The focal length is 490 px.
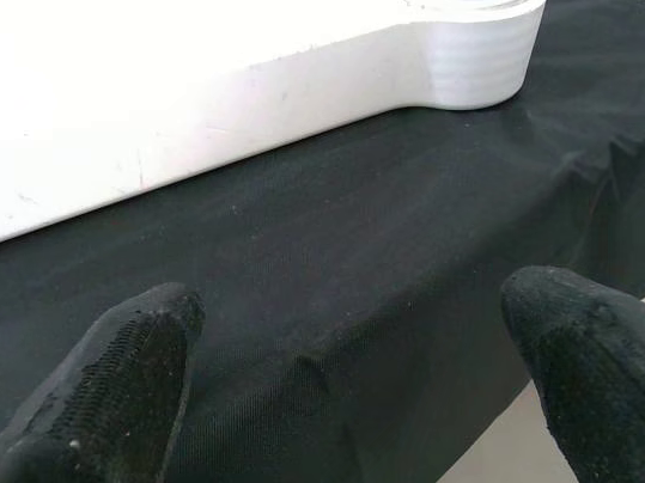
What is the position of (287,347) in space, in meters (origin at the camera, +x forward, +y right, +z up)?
(0.149, -0.011, -0.033)

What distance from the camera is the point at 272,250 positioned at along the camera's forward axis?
0.18 metres

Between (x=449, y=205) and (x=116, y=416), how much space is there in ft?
0.51

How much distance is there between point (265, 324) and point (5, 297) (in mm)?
93

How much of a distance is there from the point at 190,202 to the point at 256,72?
0.06 metres

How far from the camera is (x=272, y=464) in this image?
144mm

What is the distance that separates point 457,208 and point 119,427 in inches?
6.08

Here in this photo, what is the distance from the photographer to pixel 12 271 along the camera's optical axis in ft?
0.58

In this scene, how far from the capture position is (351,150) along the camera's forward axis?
8.66 inches

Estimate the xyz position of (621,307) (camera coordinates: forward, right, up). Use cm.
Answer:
(7.4, 4.6, -1.0)

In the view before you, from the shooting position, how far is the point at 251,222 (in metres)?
0.19

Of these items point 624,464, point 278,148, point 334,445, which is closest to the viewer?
point 624,464

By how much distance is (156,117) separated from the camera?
0.19 m

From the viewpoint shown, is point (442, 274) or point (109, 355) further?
point (442, 274)

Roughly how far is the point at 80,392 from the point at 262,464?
3.63 inches

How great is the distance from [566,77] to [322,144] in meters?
0.14

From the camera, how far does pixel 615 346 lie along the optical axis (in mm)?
69

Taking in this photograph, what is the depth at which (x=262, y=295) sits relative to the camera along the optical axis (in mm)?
165

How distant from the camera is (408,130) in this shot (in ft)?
0.75

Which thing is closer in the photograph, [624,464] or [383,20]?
[624,464]

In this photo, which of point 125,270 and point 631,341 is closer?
point 631,341

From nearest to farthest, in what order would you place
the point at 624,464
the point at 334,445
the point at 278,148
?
the point at 624,464 < the point at 334,445 < the point at 278,148

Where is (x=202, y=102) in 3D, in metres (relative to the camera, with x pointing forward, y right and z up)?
(0.198, -0.049, 0.057)
